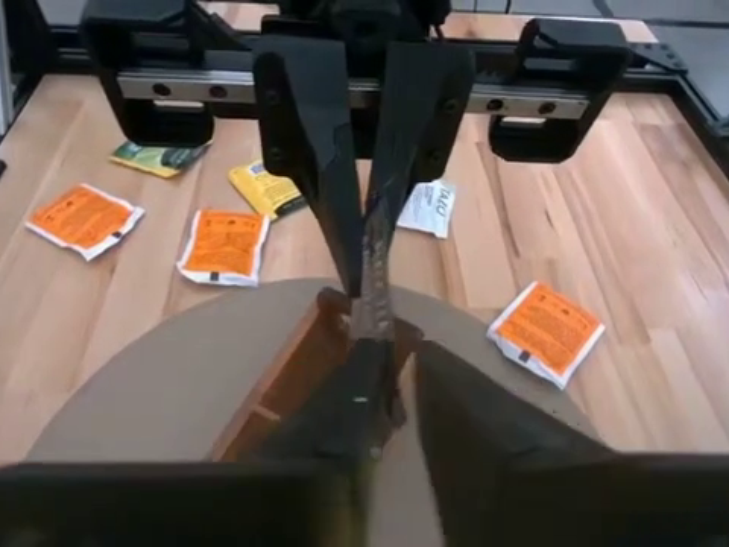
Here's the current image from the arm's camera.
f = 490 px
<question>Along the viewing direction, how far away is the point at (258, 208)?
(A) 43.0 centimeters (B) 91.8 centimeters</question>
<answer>A</answer>
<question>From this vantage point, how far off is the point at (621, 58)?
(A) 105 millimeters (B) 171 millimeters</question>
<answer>B</answer>
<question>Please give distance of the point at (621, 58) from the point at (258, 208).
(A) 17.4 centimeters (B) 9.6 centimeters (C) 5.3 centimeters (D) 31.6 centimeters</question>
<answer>D</answer>
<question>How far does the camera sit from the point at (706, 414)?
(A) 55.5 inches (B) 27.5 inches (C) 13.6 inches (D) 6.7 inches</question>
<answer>C</answer>
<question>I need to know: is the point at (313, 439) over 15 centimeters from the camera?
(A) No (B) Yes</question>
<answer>A</answer>
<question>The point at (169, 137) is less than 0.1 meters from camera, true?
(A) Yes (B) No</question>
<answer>B</answer>
